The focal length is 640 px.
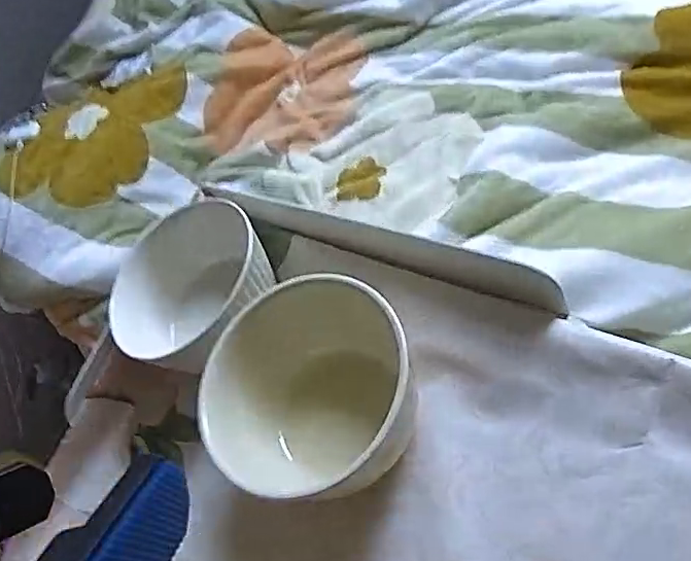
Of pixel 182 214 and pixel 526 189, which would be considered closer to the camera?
pixel 182 214

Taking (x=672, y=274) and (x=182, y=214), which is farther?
(x=672, y=274)

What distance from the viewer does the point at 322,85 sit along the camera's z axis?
0.833m

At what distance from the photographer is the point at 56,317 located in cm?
80.7

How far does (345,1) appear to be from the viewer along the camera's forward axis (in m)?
0.859

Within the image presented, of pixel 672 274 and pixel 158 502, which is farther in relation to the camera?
pixel 672 274

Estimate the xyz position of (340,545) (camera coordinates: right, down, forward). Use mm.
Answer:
(-6, 135, 304)

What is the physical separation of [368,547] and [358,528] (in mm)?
11

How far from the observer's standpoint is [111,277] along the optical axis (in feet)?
2.514

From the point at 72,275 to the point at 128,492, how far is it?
73.0 centimetres

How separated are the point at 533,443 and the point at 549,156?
38.7 cm

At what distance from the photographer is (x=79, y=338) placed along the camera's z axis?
0.800 metres

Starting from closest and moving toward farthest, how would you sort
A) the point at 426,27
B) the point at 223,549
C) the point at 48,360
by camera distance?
the point at 223,549 → the point at 426,27 → the point at 48,360

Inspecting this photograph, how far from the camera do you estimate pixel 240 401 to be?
12.92 inches

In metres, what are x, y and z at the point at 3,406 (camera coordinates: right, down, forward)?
(-0.730, 0.256, 1.172)

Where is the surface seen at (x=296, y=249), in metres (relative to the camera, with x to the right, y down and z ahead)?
(-0.033, -0.020, 0.412)

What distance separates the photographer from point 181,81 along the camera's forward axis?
85.0cm

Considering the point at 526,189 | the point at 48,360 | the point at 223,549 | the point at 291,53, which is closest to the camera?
the point at 223,549

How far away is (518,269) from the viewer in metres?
0.303

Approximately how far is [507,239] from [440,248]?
25.3cm

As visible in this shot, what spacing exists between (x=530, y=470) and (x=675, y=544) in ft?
0.254

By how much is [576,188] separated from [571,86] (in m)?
0.140

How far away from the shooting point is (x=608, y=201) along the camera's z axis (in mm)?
535
